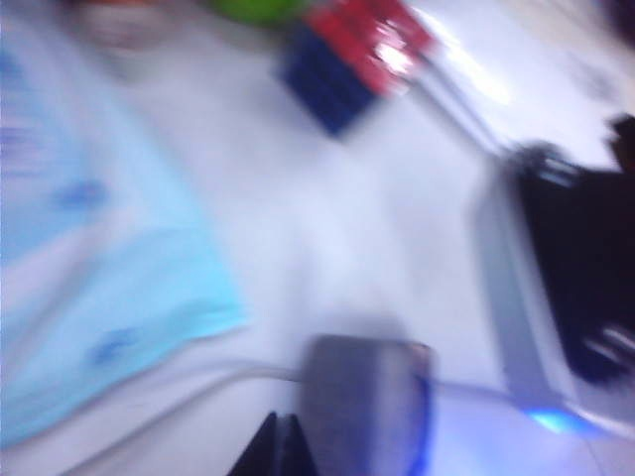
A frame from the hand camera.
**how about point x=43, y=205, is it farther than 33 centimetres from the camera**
no

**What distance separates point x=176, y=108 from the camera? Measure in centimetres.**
25.2 centimetres

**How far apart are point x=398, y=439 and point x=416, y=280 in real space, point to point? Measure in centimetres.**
12.6 centimetres

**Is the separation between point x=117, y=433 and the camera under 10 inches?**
yes

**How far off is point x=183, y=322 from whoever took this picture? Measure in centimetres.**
20.6 centimetres

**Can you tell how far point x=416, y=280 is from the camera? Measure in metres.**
0.285 metres

